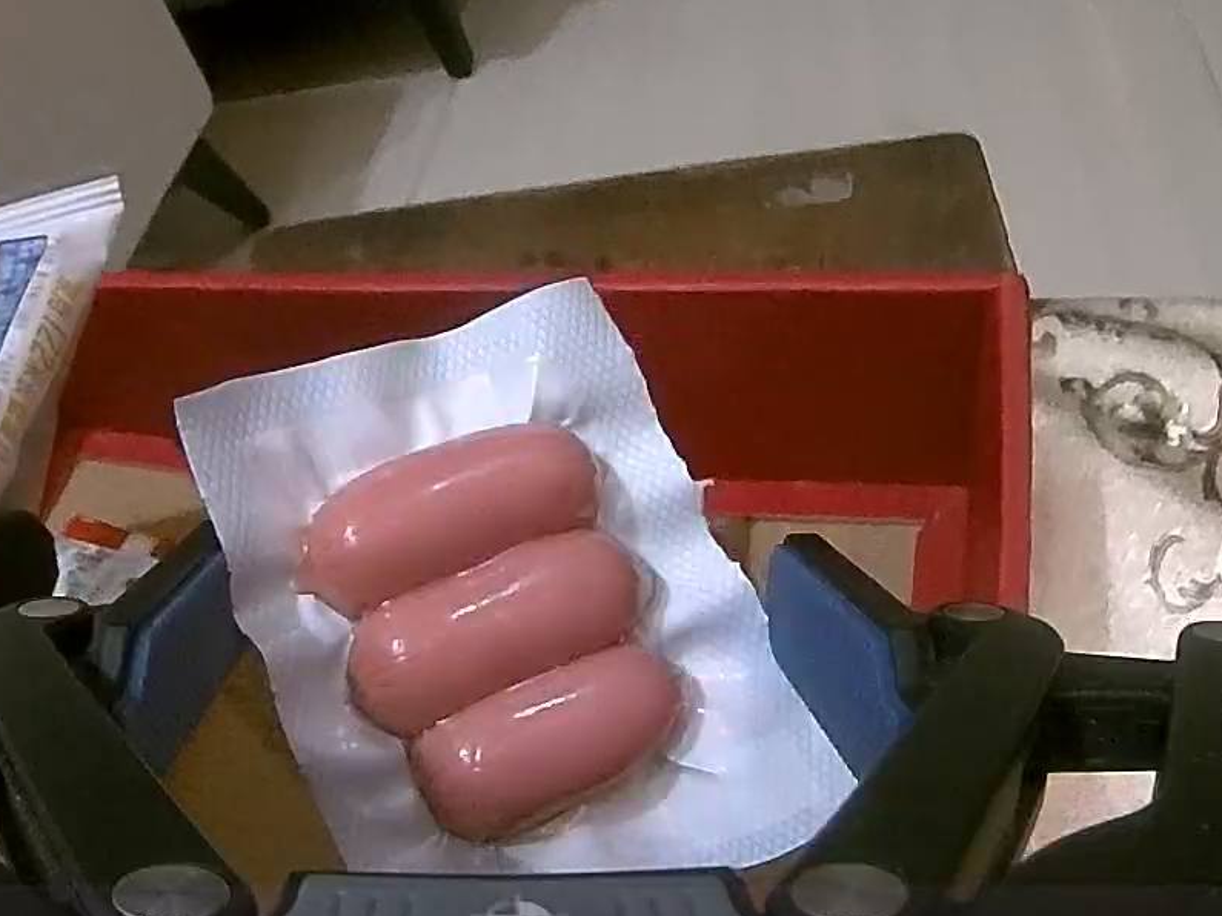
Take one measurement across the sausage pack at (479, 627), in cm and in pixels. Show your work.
True size ≈ 5.7 cm
Opposite edges: (279, 709), (709, 534)
Apparent size = √((709 - 279)² + (709 - 534)²) = 464 px
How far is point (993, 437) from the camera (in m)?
0.188
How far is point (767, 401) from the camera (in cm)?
24.0
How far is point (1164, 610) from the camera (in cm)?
20.9
